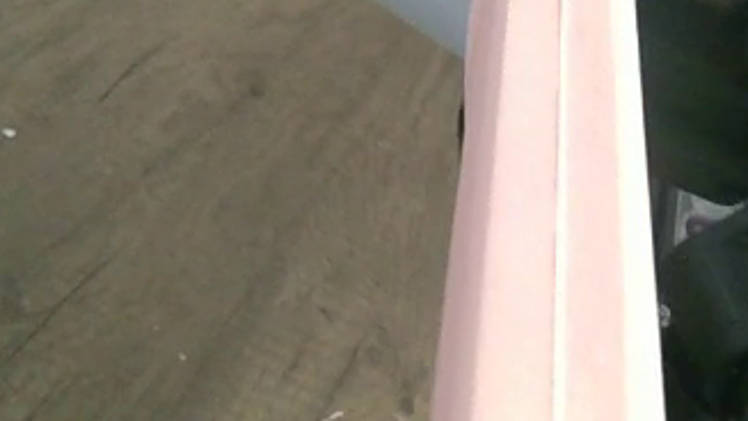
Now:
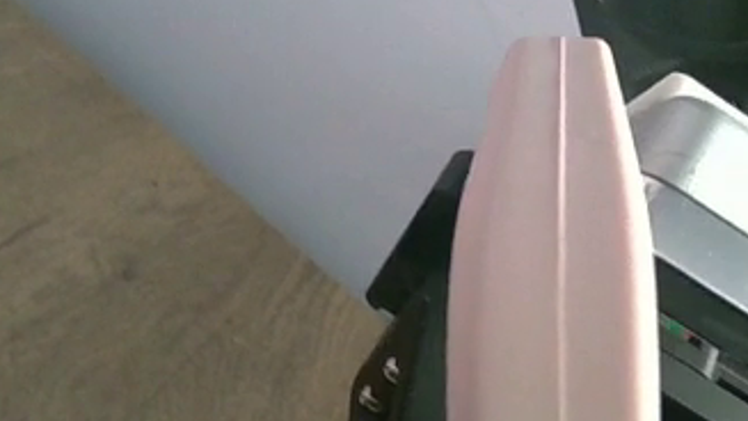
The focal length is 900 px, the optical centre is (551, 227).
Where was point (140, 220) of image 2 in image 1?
[261, 33]
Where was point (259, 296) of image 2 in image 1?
[399, 95]
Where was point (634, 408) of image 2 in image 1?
moved
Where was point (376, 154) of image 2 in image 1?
out of view
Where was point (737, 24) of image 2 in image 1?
out of view
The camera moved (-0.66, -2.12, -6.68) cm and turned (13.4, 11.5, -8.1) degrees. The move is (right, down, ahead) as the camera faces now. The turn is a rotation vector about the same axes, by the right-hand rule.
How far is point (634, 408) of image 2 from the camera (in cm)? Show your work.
In image 1: it moved, so can't triangulate
Depth ≈ 6.2 cm
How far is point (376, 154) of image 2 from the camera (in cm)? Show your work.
In image 1: out of view, so can't triangulate
Depth ≈ 74.5 cm
